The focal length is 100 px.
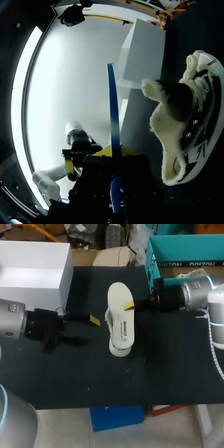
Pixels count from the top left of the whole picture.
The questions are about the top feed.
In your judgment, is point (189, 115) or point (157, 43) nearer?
point (189, 115)

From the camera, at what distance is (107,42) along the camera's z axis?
4.560 ft

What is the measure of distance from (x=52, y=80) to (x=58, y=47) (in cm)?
62.8

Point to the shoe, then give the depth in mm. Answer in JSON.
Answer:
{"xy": [191, 126], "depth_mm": 86}

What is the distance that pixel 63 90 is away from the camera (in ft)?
4.863

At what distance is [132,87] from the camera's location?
1.879 ft

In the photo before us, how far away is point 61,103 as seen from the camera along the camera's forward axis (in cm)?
150.7

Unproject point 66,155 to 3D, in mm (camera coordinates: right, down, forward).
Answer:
(-135, 125, 245)

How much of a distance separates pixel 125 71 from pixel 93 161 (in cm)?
30.3

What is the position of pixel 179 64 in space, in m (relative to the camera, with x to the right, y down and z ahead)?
(0.197, -0.141, 0.215)

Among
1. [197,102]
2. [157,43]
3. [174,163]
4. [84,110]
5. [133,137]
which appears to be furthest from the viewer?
[84,110]

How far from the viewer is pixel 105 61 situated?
1.458 meters

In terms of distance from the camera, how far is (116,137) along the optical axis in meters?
0.087

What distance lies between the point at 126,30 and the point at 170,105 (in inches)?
78.31

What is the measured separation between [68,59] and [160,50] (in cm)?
158.0

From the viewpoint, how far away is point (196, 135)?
8.6 centimetres

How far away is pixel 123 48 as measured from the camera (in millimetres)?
608

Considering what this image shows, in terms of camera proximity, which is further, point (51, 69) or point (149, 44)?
point (51, 69)
